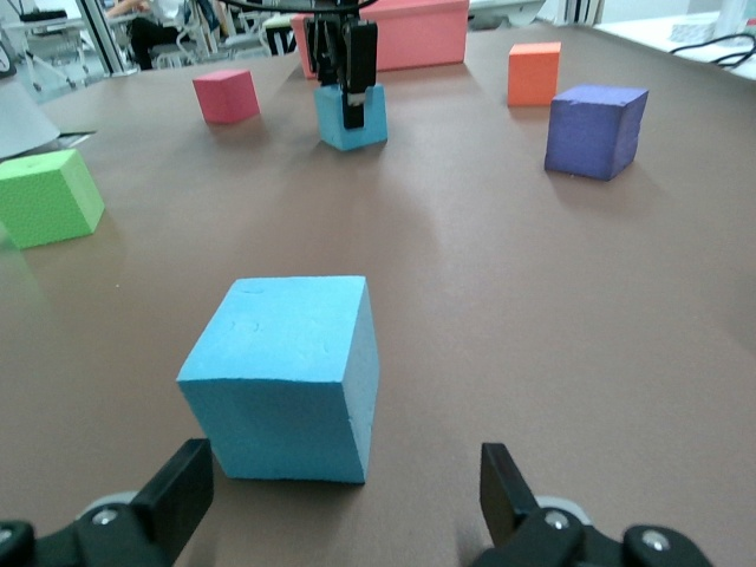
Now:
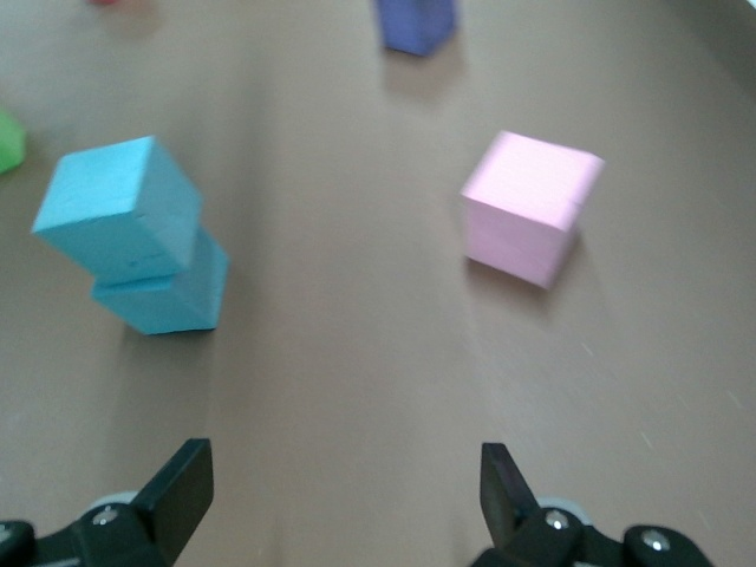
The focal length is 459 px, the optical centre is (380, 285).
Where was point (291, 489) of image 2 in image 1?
out of view
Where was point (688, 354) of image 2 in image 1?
out of view
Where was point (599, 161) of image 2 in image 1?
out of view
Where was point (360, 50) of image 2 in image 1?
[527, 173]
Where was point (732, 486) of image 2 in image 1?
out of view
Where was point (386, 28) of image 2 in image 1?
[567, 152]
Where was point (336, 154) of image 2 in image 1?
[529, 263]
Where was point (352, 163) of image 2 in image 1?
[558, 275]
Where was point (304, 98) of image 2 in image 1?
[466, 206]
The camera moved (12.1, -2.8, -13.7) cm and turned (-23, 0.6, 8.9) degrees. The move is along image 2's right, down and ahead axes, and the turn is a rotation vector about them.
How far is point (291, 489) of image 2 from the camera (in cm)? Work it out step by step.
Match in image 1: out of view, so can't triangulate
Depth by eye ≈ 26.6 cm
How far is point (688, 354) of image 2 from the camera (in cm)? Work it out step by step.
Match in image 1: out of view, so can't triangulate
Depth by eye ≈ 26.1 cm
